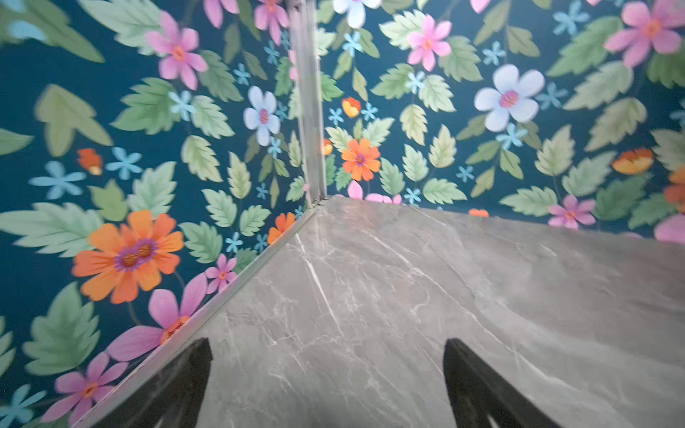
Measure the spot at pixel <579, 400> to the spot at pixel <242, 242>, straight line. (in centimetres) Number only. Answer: 42.3
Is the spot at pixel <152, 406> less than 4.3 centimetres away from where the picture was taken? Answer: no
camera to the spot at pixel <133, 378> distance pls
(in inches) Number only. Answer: 9.6
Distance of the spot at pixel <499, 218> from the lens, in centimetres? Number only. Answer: 41.7
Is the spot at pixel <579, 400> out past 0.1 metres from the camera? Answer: yes
